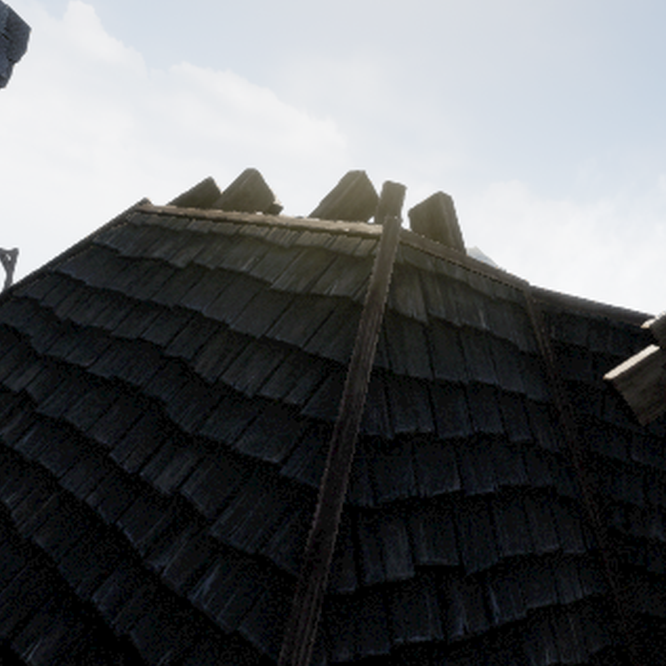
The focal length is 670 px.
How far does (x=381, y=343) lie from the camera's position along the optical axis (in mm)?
3195

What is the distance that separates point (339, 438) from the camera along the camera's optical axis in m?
2.71

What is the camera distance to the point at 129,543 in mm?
2926

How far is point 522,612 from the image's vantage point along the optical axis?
313 centimetres

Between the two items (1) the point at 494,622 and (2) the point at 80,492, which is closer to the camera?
(1) the point at 494,622

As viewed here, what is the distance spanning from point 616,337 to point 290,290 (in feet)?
7.85

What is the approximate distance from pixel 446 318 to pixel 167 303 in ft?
5.87

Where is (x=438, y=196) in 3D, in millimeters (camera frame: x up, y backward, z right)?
(915, -4536, 719)

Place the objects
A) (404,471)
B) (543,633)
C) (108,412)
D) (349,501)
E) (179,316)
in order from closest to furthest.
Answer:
(349,501) < (404,471) < (543,633) < (108,412) < (179,316)

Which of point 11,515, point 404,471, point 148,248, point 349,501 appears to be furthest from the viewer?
point 148,248

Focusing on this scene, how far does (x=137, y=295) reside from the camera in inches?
182

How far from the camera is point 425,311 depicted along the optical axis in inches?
140

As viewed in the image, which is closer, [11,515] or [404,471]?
[404,471]

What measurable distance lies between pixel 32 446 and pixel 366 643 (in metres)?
2.42

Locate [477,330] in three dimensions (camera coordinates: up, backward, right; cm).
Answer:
(1, -396, 87)

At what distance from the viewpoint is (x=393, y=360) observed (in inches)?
127

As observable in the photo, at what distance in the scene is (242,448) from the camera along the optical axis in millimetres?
2993

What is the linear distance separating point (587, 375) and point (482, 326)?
1025 millimetres

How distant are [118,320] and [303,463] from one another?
2.29 metres

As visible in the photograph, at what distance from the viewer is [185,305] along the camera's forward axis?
421cm

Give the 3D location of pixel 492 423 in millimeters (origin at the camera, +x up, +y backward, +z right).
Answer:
(-496, -3612, 876)

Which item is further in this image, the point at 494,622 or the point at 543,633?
the point at 543,633

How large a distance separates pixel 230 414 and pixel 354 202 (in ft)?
6.21
